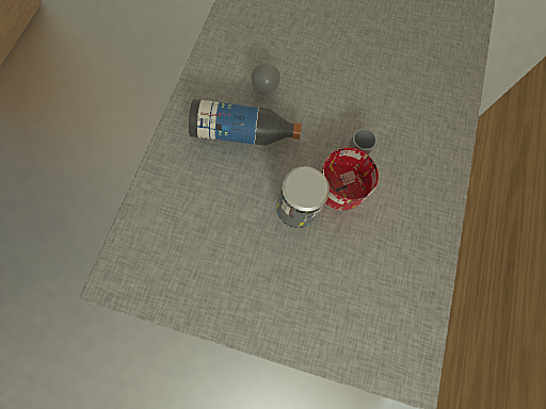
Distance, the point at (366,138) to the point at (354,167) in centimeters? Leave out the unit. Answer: 5.9
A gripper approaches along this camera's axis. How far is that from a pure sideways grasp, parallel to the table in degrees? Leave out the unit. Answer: 71
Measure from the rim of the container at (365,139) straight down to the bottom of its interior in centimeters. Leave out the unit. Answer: 4.3
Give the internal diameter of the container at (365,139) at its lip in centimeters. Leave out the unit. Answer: 3.8
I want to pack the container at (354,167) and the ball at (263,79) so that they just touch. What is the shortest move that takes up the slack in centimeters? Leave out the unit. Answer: 17.8
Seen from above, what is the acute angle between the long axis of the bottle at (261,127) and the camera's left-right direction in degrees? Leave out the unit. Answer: 5
